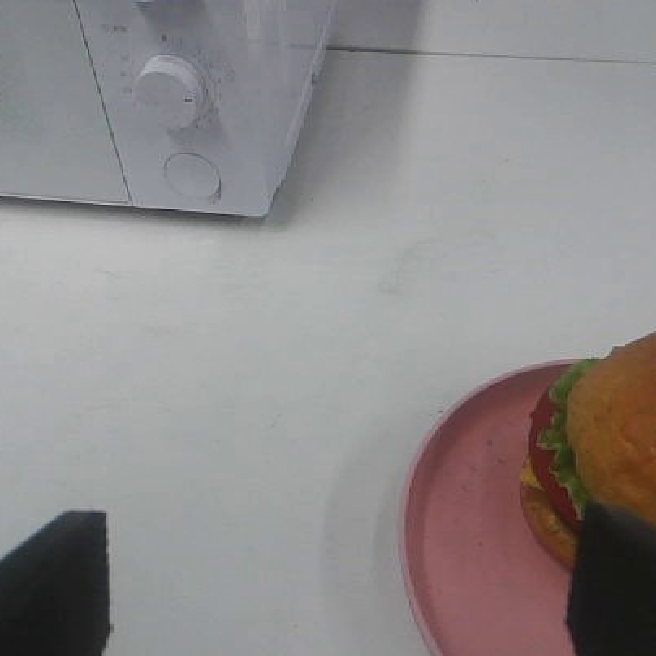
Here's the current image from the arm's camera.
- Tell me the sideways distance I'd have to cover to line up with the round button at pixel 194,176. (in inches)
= left: 3.3
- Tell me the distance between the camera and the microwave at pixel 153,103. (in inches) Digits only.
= 17.9
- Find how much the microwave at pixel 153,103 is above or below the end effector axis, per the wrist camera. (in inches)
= up: 1.7
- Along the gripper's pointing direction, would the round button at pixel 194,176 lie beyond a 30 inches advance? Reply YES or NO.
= NO
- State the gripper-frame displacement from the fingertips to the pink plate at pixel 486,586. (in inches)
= right: 2.8, down: 6.3 and forward: 8.2
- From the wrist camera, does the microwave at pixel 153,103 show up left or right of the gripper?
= left
